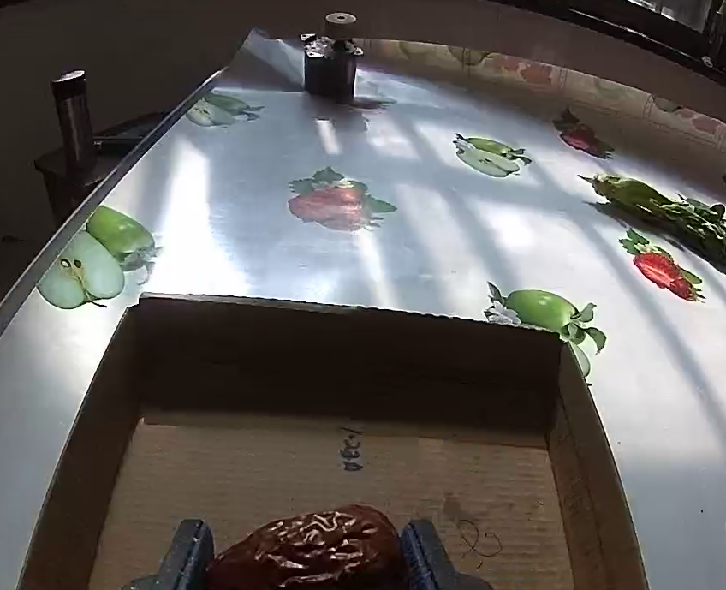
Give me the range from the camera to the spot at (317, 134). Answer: 47.4 centimetres or so.
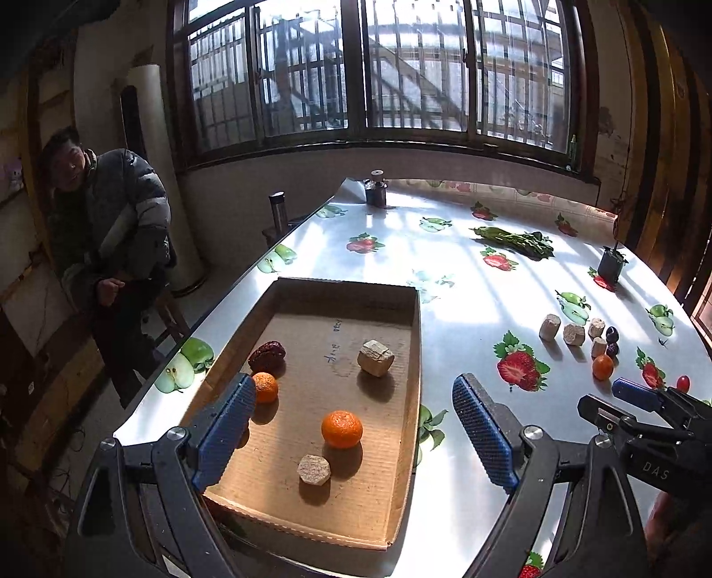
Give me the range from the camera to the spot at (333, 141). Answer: 132.2 centimetres or so.
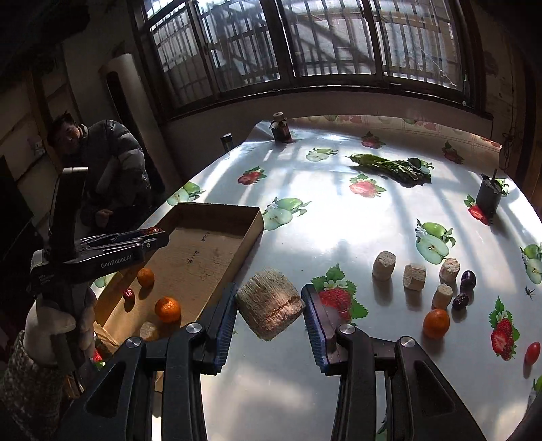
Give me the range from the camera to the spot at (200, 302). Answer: 26.1 centimetres or so.
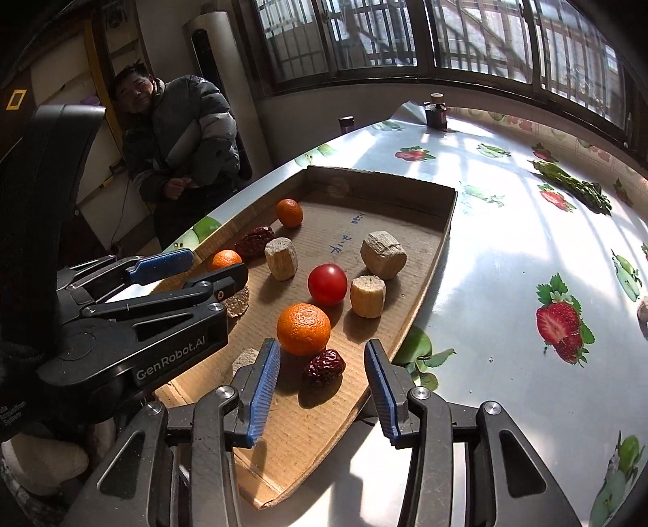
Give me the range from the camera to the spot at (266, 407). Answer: 8.5 centimetres or so.
